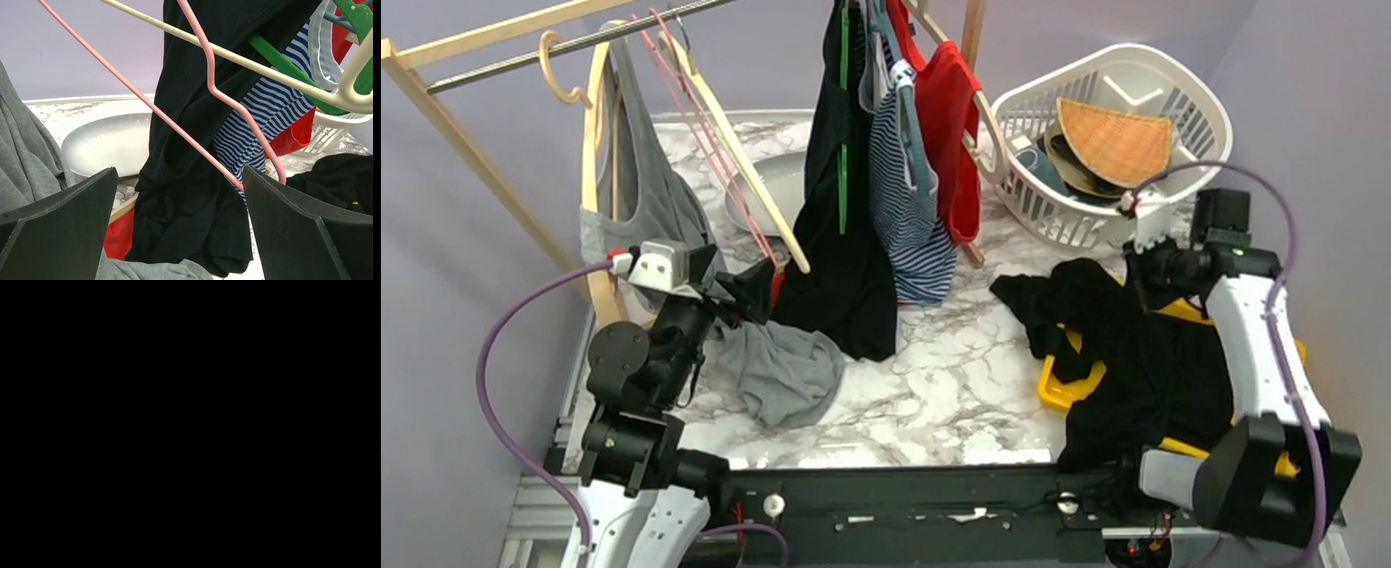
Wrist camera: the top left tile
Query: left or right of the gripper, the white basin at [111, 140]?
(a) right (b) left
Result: (b)
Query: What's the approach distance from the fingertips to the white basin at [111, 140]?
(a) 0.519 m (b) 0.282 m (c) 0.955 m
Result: (b)
